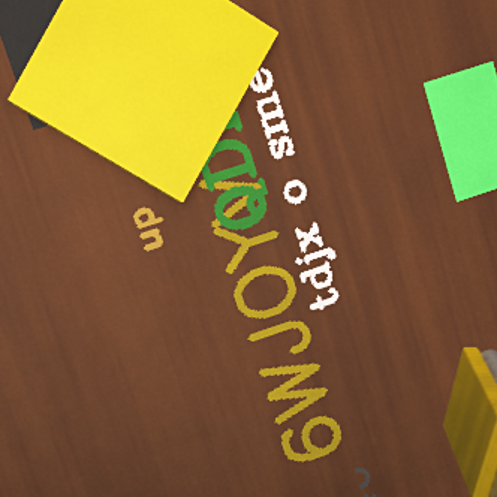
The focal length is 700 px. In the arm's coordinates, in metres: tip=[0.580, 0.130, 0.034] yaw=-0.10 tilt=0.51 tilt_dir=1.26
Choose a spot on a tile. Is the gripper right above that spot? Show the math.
Tile: at (144, 72)
Spot straight below the gripper: (143, 323)
Error right in the image ≈ 0.000 m
Error up in the image ≈ 0.081 m
Image right, in the arm's axes = (cos(yaw), sin(yaw)) = (cos(-0.10), sin(-0.10)) = (0.995, -0.100)
Image up, in the arm's axes = (-sin(yaw), cos(yaw)) = (0.100, 0.995)
Move = error right · image right + error up · image up = 0.000 · (0.995, -0.100) + 0.081 · (0.100, 0.995) = (0.008, 0.081) m
Target = tip + move = (0.580, 0.130) + (0.008, 0.081) = (0.588, 0.211) m
Distance to move = √(0.008² + 0.081²) = 0.081 m
Lined up (within 0.02 m)? 0.081 ≥ 0.02, so no
